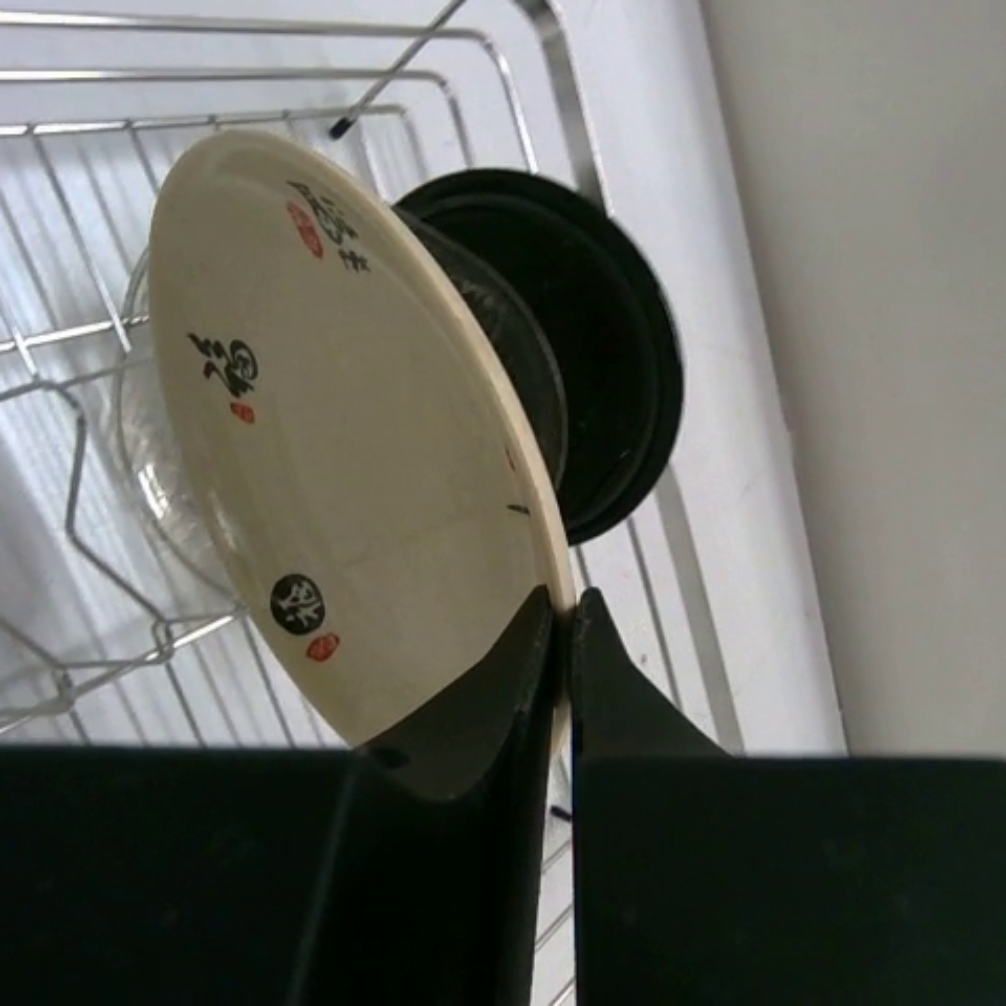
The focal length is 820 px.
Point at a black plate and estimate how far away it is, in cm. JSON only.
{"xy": [562, 252], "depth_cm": 29.8}
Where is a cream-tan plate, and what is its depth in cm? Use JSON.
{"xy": [365, 470], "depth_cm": 18.4}
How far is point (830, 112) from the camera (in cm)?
54.0
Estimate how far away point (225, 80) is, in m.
0.326
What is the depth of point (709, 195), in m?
0.569
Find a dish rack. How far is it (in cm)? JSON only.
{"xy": [78, 633], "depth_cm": 28.5}
